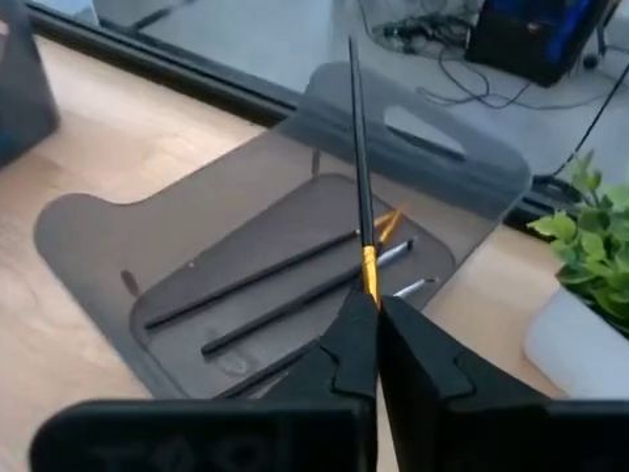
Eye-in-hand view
Which of these two is further from the camera: the spot at (x=589, y=147), the grey brush tray at (x=239, y=249)? Return JSON. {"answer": "spot at (x=589, y=147)"}
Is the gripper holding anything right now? Yes, it is holding a thin brush with a black handle and a gold-coloured band.
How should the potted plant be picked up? Grip it gently by the sides of its white pot so the leaves aren't crushed.
Hey, which is nearer the camera, the spot at (x=510, y=72) or the spot at (x=87, y=137)? Return JSON. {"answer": "spot at (x=87, y=137)"}
farther from camera: the spot at (x=47, y=234) or the spot at (x=113, y=98)? Return JSON. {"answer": "spot at (x=113, y=98)"}
am i right that the spot at (x=511, y=289) is further from camera than the spot at (x=381, y=39)
Return JSON. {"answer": false}
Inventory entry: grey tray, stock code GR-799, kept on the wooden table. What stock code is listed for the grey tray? The stock code listed for the grey tray is GR-799.
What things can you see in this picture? There are several thin dark brushes, a grey see-through tray, a green plant in a white pot, a wooden tabletop, some cables on the floor and a black gripper.
